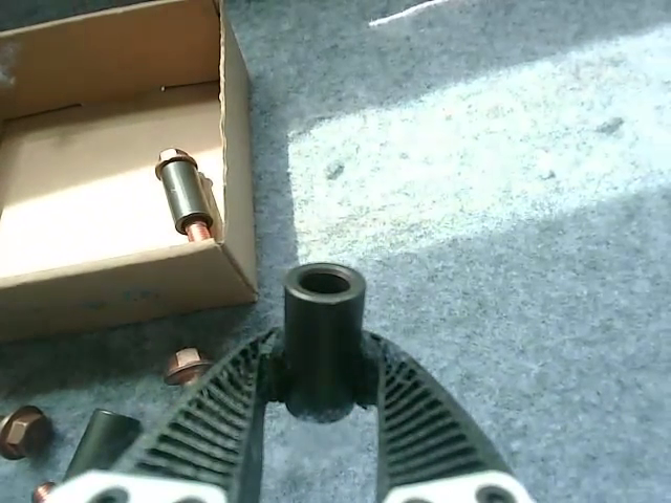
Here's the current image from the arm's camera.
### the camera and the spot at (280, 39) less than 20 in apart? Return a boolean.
True

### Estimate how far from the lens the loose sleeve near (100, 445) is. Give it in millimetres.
180

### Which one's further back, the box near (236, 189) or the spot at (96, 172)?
spot at (96, 172)

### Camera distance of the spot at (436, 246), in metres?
0.219

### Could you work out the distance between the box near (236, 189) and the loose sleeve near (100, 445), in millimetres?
114

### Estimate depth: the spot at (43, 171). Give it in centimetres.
26.8

